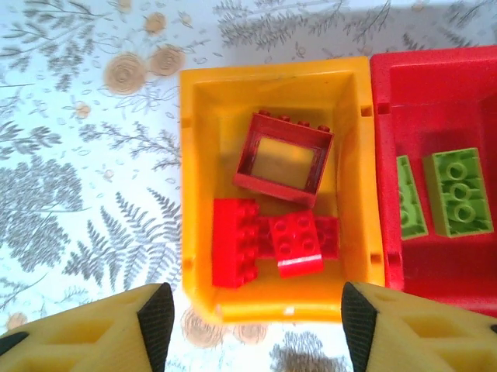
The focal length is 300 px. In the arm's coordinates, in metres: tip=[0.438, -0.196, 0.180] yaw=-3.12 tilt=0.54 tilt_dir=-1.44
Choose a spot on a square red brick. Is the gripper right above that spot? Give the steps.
Square red brick: pixel (297, 245)
Spot straight below the gripper: (267, 246)
Error right in the picture ≈ 0.021 m
Error up in the picture ≈ 0.003 m
Picture right, in the arm's axes = (cos(yaw), sin(yaw)) = (cos(-3.12), sin(-3.12)) = (-1.000, -0.022)
Picture up, in the arm's axes = (-sin(yaw), cos(yaw)) = (0.022, -1.000)
Move = error right × picture right + error up × picture up = 0.021 × (-1.000, -0.022) + 0.003 × (0.022, -1.000) = (-0.021, -0.003) m
Goal = tip + move = (0.438, -0.196) + (-0.021, -0.003) = (0.417, -0.199) m
Distance to move = √((-0.021)² + (-0.003)²) = 0.021 m
Lined up (within 0.02 m)? 0.021 ≥ 0.02, so no
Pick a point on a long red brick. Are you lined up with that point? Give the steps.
Long red brick: pixel (237, 242)
Spot straight below the gripper: (267, 246)
Error right in the picture ≈ -0.021 m
Error up in the picture ≈ 0.005 m
Picture right, in the arm's axes = (cos(yaw), sin(yaw)) = (cos(-3.12), sin(-3.12)) = (-1.000, -0.022)
Picture up, in the arm's axes = (-sin(yaw), cos(yaw)) = (0.022, -1.000)
Move = error right × picture right + error up × picture up = -0.021 × (-1.000, -0.022) + 0.005 × (0.022, -1.000) = (0.021, -0.005) m
Goal = tip + move = (0.438, -0.196) + (0.021, -0.005) = (0.459, -0.201) m
Distance to move = √(0.021² + (-0.005)²) = 0.022 m
Lined up (within 0.02 m)? 0.022 ≥ 0.02, so no
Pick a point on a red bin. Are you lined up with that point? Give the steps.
Red bin: pixel (436, 93)
Spot straight below the gripper: (267, 246)
Error right in the picture ≈ 0.129 m
Error up in the picture ≈ 0.113 m
Picture right, in the arm's axes = (cos(yaw), sin(yaw)) = (cos(-3.12), sin(-3.12)) = (-1.000, -0.022)
Picture up, in the arm's axes = (-sin(yaw), cos(yaw)) = (0.022, -1.000)
Move = error right × picture right + error up × picture up = 0.129 × (-1.000, -0.022) + 0.113 × (0.022, -1.000) = (-0.127, -0.116) m
Goal = tip + move = (0.438, -0.196) + (-0.127, -0.116) = (0.311, -0.312) m
Distance to move = √((-0.127)² + (-0.116)²) = 0.172 m
Lined up (within 0.02 m)? 0.172 ≥ 0.02, so no
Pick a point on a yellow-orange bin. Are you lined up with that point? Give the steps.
Yellow-orange bin: pixel (197, 170)
Spot straight below the gripper: (267, 246)
Error right in the picture ≈ -0.042 m
Error up in the picture ≈ 0.053 m
Picture right, in the arm's axes = (cos(yaw), sin(yaw)) = (cos(-3.12), sin(-3.12)) = (-1.000, -0.022)
Picture up, in the arm's axes = (-sin(yaw), cos(yaw)) = (0.022, -1.000)
Move = error right × picture right + error up × picture up = -0.042 × (-1.000, -0.022) + 0.053 × (0.022, -1.000) = (0.043, -0.052) m
Goal = tip + move = (0.438, -0.196) + (0.043, -0.052) = (0.481, -0.248) m
Distance to move = √(0.043² + (-0.052)²) = 0.067 m
Lined up (within 0.02 m)? 0.067 ≥ 0.02, so no
